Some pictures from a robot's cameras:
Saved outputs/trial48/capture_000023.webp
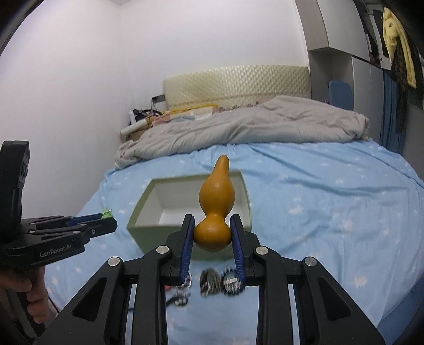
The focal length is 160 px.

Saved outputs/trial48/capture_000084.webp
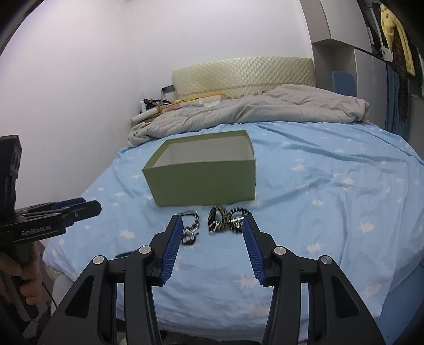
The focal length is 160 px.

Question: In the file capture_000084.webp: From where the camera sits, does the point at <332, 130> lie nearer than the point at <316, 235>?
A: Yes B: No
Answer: B

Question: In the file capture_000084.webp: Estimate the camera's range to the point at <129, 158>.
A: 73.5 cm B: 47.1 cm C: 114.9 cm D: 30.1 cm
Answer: A

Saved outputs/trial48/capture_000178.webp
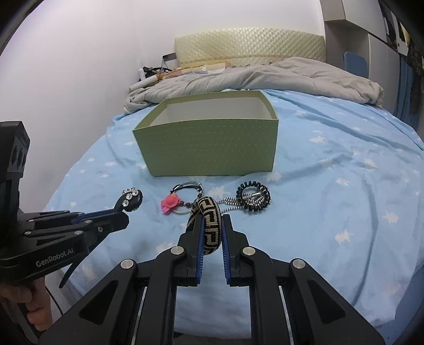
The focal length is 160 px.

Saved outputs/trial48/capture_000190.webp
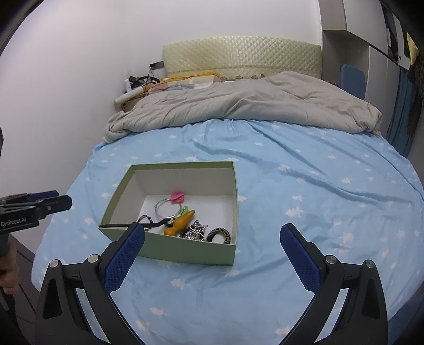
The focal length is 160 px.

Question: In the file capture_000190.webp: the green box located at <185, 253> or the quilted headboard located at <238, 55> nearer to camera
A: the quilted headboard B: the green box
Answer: B

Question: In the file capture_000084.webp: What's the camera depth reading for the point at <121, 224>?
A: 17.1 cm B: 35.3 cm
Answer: B

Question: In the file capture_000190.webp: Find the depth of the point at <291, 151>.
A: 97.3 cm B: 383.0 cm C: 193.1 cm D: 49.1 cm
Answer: D

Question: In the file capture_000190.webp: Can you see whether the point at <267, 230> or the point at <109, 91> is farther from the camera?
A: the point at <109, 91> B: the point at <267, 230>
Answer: A

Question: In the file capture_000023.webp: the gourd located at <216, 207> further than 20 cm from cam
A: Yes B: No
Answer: B

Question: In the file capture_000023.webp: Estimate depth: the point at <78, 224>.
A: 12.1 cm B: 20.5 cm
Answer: A

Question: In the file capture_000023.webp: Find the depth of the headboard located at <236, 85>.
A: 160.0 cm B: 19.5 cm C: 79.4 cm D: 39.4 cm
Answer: A

